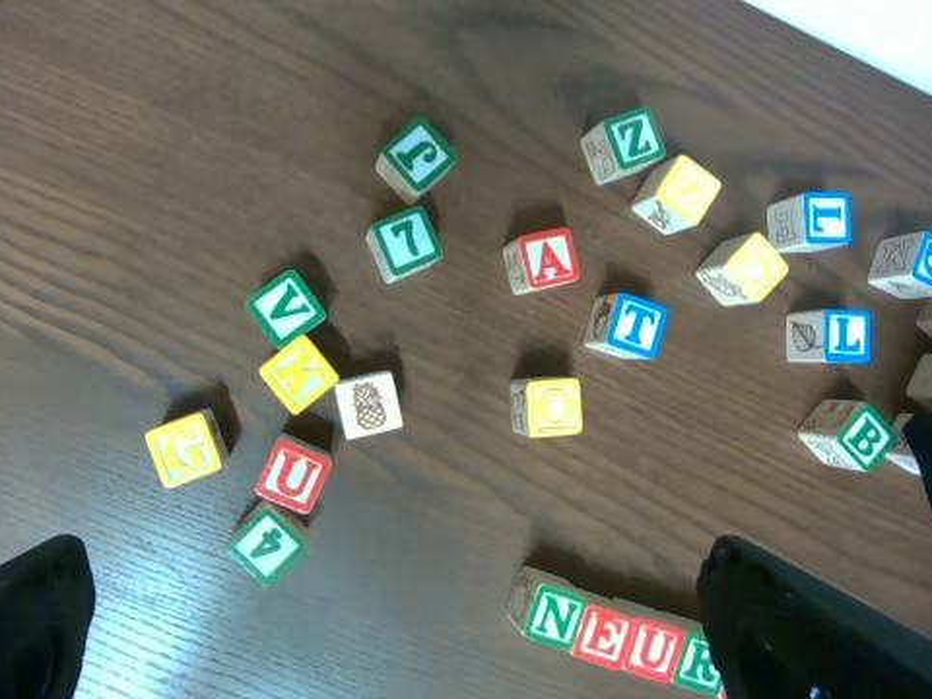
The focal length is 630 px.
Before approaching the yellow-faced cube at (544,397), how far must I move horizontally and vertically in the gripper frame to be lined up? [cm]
8.2 right, 9.8 down

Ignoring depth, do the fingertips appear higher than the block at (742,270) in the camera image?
no

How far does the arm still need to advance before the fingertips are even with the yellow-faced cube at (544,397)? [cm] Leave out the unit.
22.1

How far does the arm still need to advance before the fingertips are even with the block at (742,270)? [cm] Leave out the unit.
26.6

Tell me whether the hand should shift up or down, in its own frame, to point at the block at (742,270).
down

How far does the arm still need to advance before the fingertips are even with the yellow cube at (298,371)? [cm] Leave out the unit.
21.2

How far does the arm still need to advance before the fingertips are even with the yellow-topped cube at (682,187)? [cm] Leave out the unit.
28.4

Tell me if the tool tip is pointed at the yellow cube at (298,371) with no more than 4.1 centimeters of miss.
no

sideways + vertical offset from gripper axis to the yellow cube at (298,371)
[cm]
4.7 left, 7.8 down

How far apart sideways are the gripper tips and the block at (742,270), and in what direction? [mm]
198 right

